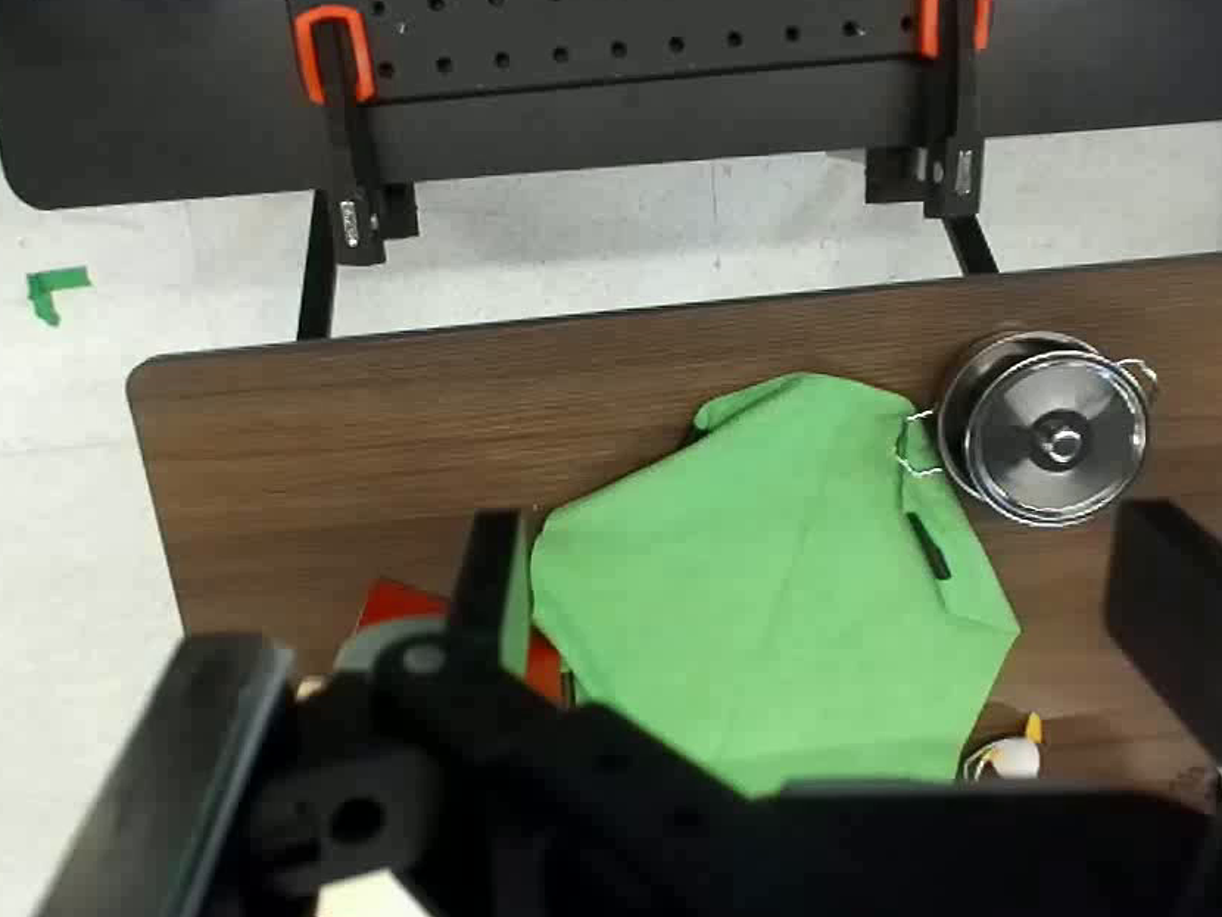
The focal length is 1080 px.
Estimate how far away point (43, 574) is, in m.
1.427
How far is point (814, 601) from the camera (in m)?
0.650
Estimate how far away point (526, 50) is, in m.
0.497
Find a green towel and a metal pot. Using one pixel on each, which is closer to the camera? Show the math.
Green towel: pixel (747, 614), depth ≈ 65.2 cm
Metal pot: pixel (1041, 412), depth ≈ 57.3 cm
Compare the depths: 57.3 < 65.2
Answer: metal pot
